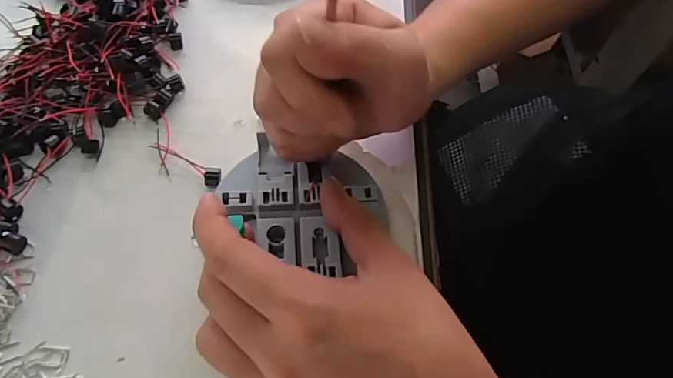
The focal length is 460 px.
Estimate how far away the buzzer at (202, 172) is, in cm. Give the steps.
Opposite edges: (149, 146), (221, 179)
True span: about 5.2 cm
Apparent span = sqrt((221 - 149)^2 + (179 - 146)^2) = 79 px
Depth = focal length * true span / apparent span = 460 * 5.2 / 79 = 30.3 cm
